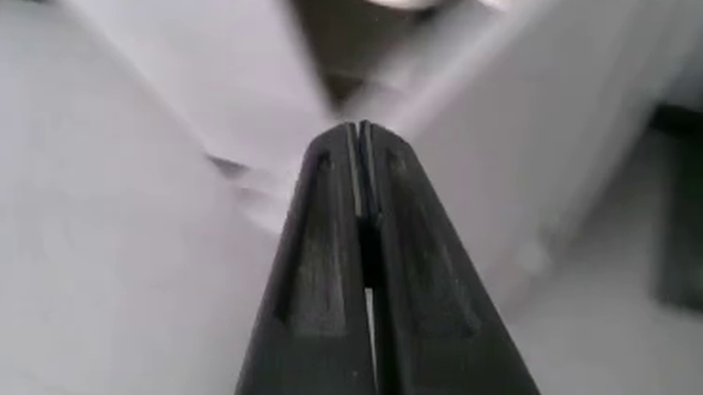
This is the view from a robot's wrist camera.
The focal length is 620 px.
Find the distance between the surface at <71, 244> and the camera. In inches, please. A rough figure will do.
49 in
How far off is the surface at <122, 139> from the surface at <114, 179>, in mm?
86 mm
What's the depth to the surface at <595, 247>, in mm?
1021 mm
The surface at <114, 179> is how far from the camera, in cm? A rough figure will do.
125 cm
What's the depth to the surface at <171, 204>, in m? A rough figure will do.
1.20 m
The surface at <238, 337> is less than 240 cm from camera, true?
Yes
